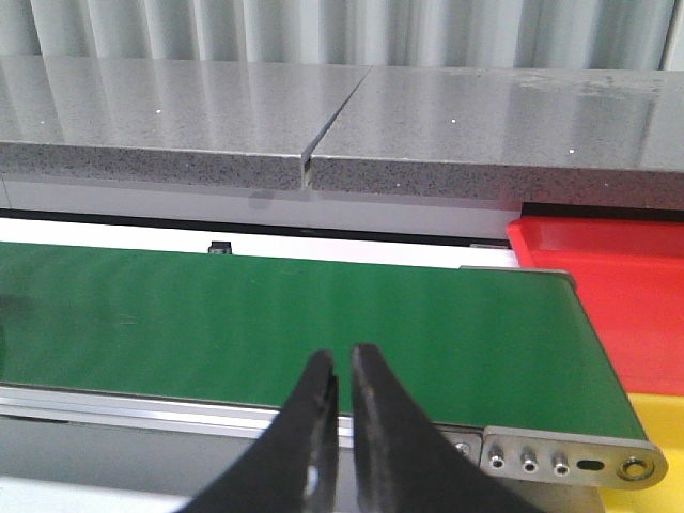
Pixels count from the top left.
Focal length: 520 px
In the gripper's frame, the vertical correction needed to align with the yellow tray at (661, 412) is 13.6 cm down.
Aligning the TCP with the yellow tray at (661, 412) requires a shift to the right.
